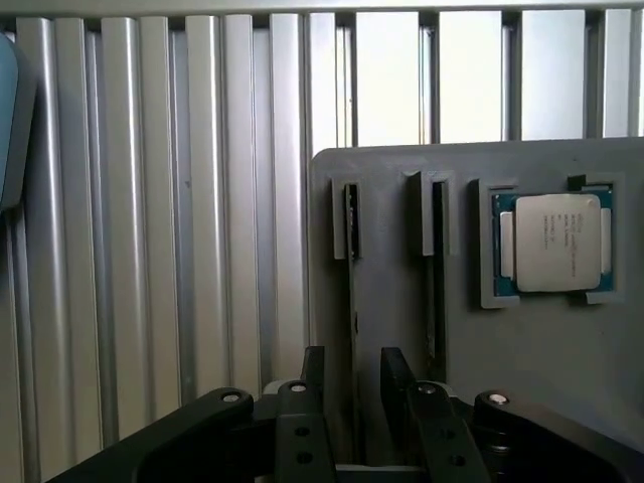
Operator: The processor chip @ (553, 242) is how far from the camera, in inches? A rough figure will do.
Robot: About 7 in from the camera.
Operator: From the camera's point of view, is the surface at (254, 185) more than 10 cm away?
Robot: yes
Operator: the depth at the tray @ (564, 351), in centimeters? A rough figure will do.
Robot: Looks like 19 cm.
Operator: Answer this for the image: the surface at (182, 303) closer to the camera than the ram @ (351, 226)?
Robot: no
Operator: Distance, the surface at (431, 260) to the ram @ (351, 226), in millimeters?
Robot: It comes to 39 mm.
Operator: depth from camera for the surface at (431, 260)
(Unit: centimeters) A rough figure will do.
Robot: It's 17 cm away.
